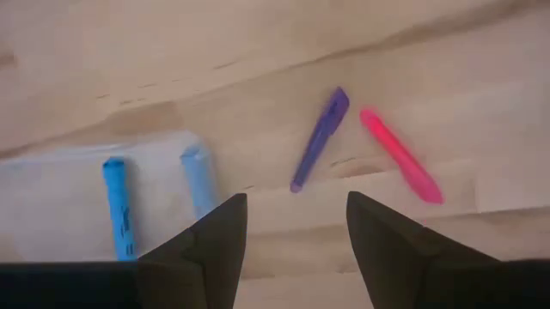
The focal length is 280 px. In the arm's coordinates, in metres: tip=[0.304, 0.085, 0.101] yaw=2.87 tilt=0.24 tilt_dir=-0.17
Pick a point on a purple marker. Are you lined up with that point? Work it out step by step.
Purple marker: pixel (335, 111)
Going straight down, the gripper lands at: (322, 127)
Offset right in the picture ≈ 0.008 m
Offset up in the picture ≈ 0.013 m
Picture right, in the arm's axes = (cos(yaw), sin(yaw)) = (cos(2.87), sin(2.87)) = (-0.963, 0.268)
Picture up, in the arm's axes = (-sin(yaw), cos(yaw)) = (-0.268, -0.963)
Move = offset right × picture right + offset up × picture up = 0.008 × (-0.963, 0.268) + 0.013 × (-0.268, -0.963) = (-0.011, -0.010) m
Goal = tip + move = (0.304, 0.085) + (-0.011, -0.010) = (0.293, 0.075) m
Length of the move = √((-0.011)² + (-0.010)²) = 0.015 m
Lined up (within 0.02 m)? 0.015 < 0.02, so yes
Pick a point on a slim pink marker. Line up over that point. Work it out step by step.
Slim pink marker: pixel (421, 181)
Going straight down, the gripper lands at: (322, 127)
Offset right in the picture ≈ 0.076 m
Offset up in the picture ≈ -0.037 m
Picture right, in the arm's axes = (cos(yaw), sin(yaw)) = (cos(2.87), sin(2.87)) = (-0.963, 0.268)
Picture up, in the arm's axes = (-sin(yaw), cos(yaw)) = (-0.268, -0.963)
Move = offset right × picture right + offset up × picture up = 0.076 × (-0.963, 0.268) + (-0.037) × (-0.268, -0.963) = (-0.063, 0.056) m
Goal = tip + move = (0.304, 0.085) + (-0.063, 0.056) = (0.241, 0.141) m
Length of the move = √((-0.063)² + 0.056²) = 0.084 m
Lined up before the move (within 0.02 m)? 0.084 ≥ 0.02, so no
